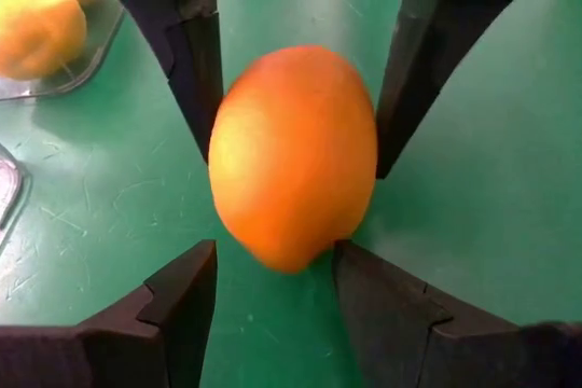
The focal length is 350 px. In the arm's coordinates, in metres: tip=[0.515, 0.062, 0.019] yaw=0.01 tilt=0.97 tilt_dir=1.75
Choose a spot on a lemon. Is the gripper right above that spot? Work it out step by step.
Lemon: at (25, 33)
Going straight down, the gripper lands at: (279, 257)
Error right in the picture ≈ -0.136 m
Error up in the picture ≈ 0.142 m
Picture right, in the arm's axes = (cos(yaw), sin(yaw)) = (cos(0.01), sin(0.01)) = (1.000, 0.010)
Picture up, in the arm's axes = (-sin(yaw), cos(yaw)) = (-0.010, 1.000)
Move = error right × picture right + error up × picture up = -0.136 × (1.000, 0.010) + 0.142 × (-0.010, 1.000) = (-0.137, 0.141) m
Goal = tip + move = (0.515, 0.062) + (-0.137, 0.141) = (0.378, 0.203) m
Length of the move = √((-0.137)² + 0.141²) = 0.197 m
Lined up (within 0.02 m)? 0.197 ≥ 0.02, so no
